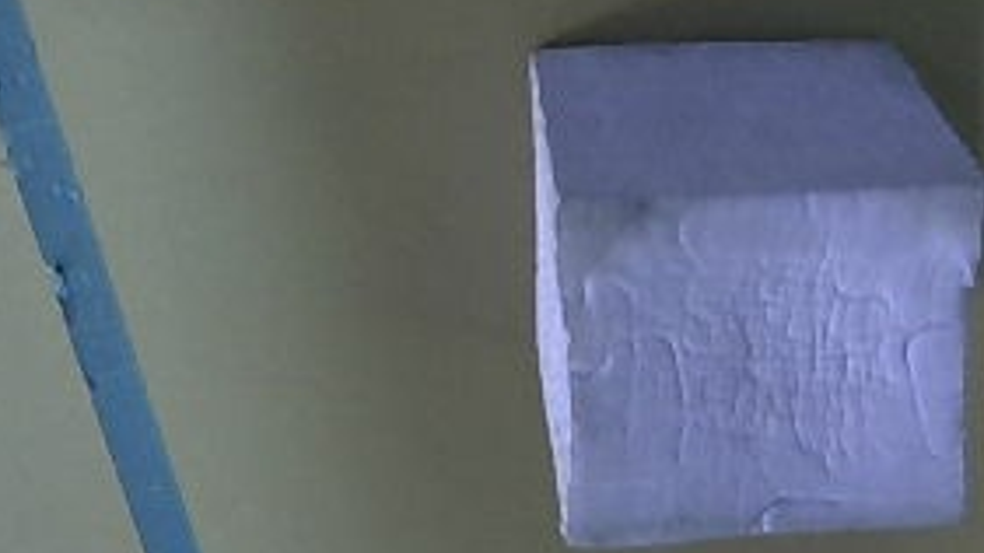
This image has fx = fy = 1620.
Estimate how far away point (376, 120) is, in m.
0.277
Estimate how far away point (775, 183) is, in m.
0.222
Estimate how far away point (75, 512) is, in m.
0.303
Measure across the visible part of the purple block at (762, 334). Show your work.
Actual size: about 7.9 cm
Opposite edges: (755, 44), (768, 534)
Apparent size = sqrt((768 - 755)^2 + (534 - 44)^2) = 490 px
